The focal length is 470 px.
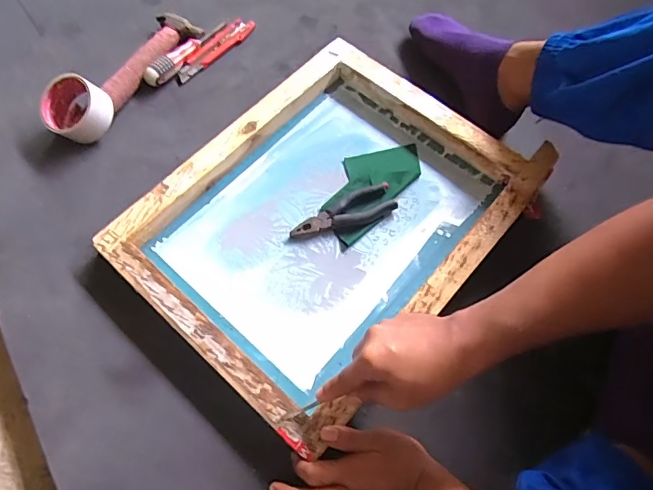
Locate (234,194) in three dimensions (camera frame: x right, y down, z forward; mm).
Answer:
(-126, -69, 640)

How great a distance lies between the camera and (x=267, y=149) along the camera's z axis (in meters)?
0.663

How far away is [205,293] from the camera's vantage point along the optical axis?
0.586 m

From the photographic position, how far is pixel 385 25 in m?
0.789

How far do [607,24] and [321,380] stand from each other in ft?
1.665

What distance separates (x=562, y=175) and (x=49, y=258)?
708 millimetres

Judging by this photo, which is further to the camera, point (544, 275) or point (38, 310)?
point (38, 310)

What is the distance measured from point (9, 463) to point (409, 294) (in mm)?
505

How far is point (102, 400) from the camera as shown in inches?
20.65

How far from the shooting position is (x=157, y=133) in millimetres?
675

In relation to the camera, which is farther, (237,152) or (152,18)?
(152,18)

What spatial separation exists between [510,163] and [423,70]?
0.217 metres

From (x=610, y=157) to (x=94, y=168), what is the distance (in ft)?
2.337

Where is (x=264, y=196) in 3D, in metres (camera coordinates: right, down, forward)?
(-0.085, -0.067, 0.644)

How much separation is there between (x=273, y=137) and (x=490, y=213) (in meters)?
0.311

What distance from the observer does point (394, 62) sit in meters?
0.761

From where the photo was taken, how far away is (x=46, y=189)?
62.4cm

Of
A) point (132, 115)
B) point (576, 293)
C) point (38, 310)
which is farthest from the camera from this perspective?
point (132, 115)

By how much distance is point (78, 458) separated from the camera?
1.630ft

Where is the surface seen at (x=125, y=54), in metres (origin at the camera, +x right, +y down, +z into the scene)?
(-0.306, -0.289, 0.709)

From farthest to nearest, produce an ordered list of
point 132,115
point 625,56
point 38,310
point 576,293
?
point 132,115
point 38,310
point 625,56
point 576,293

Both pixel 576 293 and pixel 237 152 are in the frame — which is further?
pixel 237 152

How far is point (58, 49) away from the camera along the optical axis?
0.710 meters
